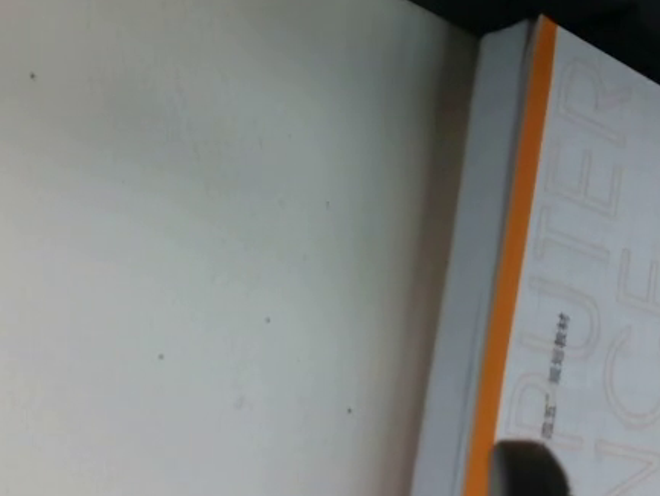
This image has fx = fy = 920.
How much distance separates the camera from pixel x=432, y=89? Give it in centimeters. 26.3 centimeters or so.
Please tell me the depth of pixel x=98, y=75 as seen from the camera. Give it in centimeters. Approximately 20.0 centimeters.
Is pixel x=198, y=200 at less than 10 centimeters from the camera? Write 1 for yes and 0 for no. 0
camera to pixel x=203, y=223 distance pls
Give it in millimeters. About 214 millimeters.
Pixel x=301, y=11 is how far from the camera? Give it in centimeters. Close to 23.6 centimeters.
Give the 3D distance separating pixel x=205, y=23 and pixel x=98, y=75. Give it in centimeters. Estimated: 3.2 centimeters.
